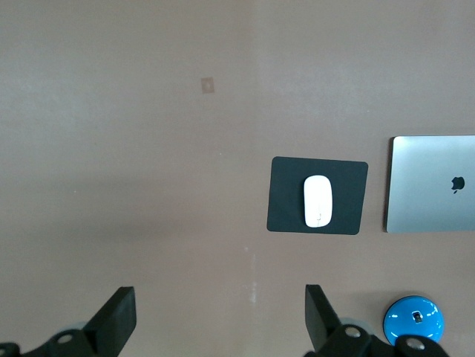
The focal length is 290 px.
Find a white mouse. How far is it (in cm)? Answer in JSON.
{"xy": [317, 186], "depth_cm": 59.4}
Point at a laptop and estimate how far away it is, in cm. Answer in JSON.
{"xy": [431, 198], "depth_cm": 62.4}
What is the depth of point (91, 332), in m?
0.113
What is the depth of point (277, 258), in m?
0.637
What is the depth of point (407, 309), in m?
0.660
